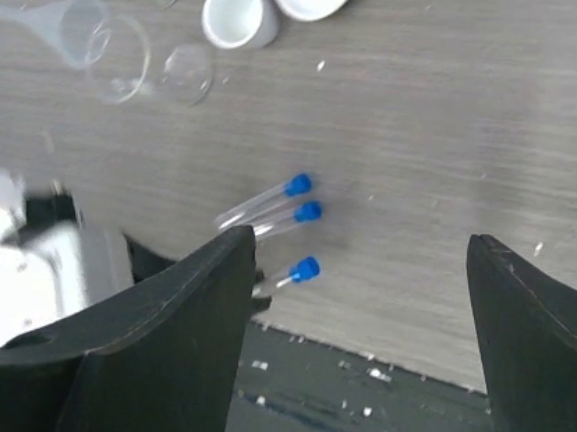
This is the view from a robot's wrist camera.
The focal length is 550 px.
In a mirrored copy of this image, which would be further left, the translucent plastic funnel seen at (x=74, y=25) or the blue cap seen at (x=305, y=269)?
the blue cap

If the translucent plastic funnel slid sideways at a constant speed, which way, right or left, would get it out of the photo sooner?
left

